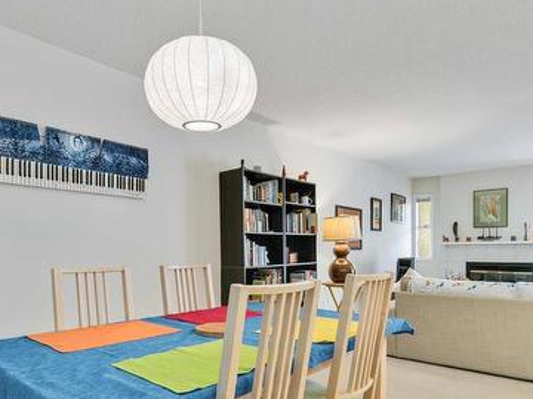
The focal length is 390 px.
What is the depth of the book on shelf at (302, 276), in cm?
432.0
